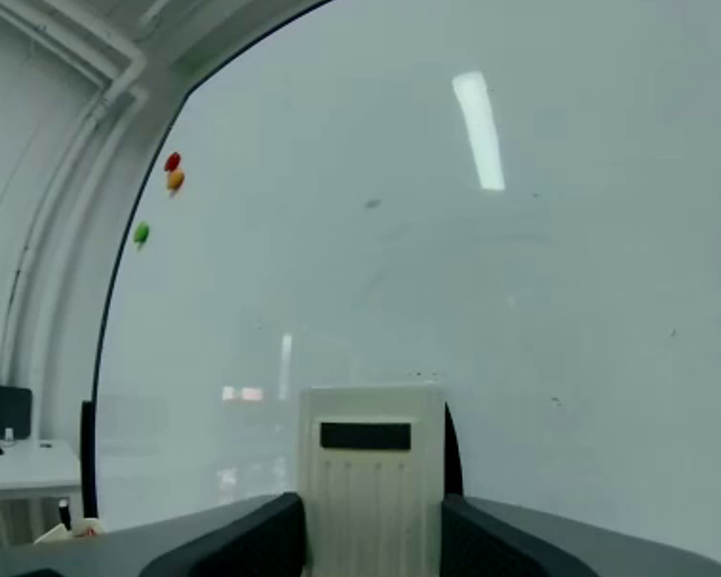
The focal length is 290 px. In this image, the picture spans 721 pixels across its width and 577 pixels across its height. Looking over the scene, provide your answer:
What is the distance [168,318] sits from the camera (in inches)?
9.19

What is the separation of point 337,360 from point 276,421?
0.05 metres

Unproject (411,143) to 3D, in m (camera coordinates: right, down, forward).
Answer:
(0.029, -0.085, 0.164)

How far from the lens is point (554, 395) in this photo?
8.9cm

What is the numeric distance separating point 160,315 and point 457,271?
10.27 inches

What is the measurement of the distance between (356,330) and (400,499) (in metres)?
0.08

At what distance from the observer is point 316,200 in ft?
0.60

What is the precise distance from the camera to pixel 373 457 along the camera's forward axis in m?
0.08

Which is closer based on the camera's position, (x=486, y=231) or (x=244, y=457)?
(x=486, y=231)

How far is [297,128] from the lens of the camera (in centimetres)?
22.8

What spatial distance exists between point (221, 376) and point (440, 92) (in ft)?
0.76

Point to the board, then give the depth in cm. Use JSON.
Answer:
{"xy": [632, 246], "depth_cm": 9.3}

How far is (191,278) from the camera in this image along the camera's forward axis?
231 millimetres

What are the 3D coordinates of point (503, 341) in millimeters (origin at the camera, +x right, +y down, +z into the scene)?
(57, 20, 105)

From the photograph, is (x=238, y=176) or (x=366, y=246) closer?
(x=366, y=246)

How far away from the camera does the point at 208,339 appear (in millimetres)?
194

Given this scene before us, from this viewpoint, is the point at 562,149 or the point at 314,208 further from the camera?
the point at 314,208

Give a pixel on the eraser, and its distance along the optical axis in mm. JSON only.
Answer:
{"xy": [370, 526], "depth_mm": 72}

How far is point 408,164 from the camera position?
160mm
